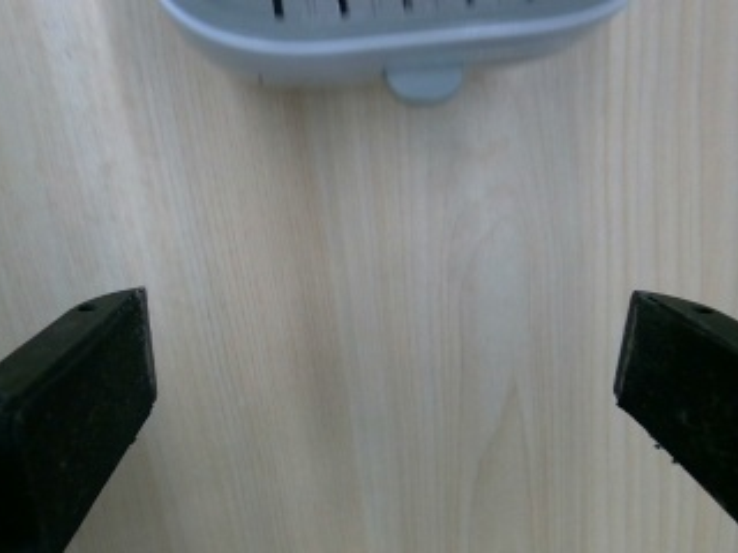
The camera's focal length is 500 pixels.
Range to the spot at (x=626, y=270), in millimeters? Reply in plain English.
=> From where the picture was taken, the spot at (x=626, y=270) is about 209 millimeters away.
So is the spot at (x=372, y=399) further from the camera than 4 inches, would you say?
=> yes
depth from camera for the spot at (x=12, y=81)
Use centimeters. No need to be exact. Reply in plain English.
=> Relative to the camera, the spot at (x=12, y=81) sits at a depth of 16 centimeters.
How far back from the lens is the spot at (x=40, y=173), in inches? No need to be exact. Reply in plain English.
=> Relative to the camera, the spot at (x=40, y=173) sits at a depth of 6 inches.
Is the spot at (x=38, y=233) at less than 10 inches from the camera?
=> yes
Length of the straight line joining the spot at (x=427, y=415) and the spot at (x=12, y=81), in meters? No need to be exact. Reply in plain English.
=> The spot at (x=12, y=81) lies at a distance from the spot at (x=427, y=415) of about 0.19 meters.
